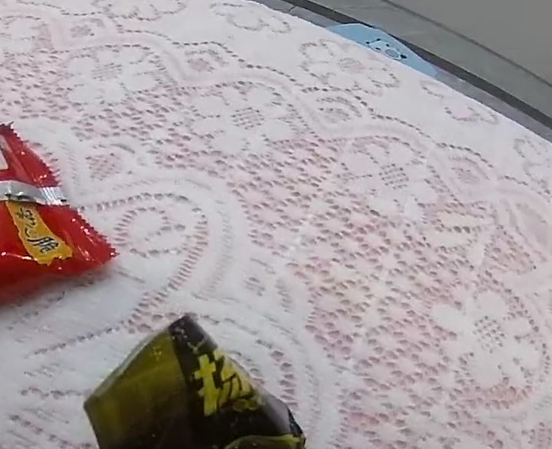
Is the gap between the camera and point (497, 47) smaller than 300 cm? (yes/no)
Yes.

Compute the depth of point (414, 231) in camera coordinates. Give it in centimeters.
That's 25.3 cm.

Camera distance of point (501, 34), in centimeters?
Around 136.3 cm.

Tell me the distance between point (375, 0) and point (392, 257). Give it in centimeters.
About 136.8 cm.

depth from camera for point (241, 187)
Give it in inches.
The camera is 9.6 in from point (241, 187).

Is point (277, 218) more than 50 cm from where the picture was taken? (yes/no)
No.

